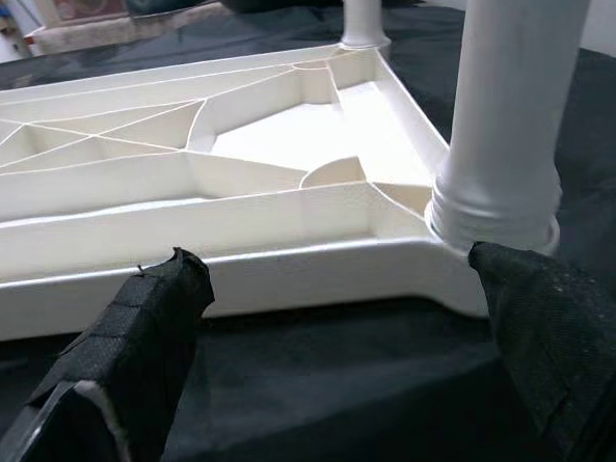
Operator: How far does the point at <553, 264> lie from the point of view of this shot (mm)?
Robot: 79
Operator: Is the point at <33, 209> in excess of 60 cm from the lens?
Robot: no
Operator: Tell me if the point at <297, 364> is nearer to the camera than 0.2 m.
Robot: yes
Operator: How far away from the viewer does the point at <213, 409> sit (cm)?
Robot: 14.5
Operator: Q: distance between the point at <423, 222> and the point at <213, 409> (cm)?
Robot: 10.1
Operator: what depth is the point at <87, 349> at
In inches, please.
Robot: 2.6
